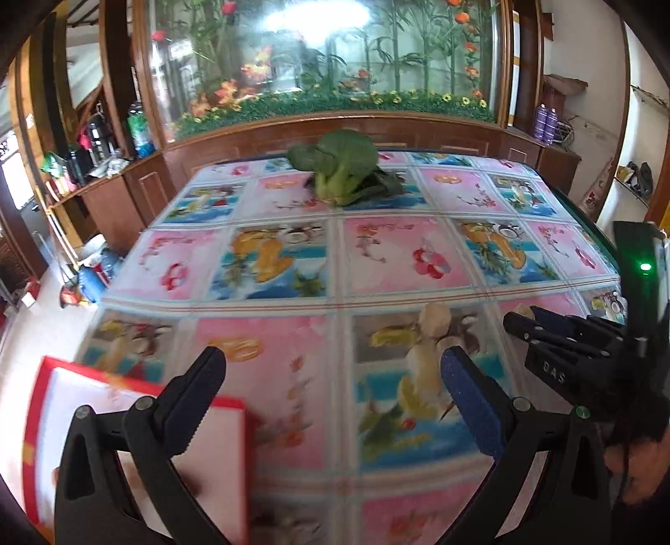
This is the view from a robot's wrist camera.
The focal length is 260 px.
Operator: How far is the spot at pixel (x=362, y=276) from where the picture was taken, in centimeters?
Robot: 24.6 cm
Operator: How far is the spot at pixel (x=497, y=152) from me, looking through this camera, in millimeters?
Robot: 1046 mm
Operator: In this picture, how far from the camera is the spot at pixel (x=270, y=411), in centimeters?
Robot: 15.9 cm
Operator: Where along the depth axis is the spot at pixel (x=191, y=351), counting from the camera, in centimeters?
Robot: 19.2 cm
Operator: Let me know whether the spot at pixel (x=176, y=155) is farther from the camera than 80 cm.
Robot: yep
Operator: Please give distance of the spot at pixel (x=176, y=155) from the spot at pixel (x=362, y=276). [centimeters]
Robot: 124.7 cm
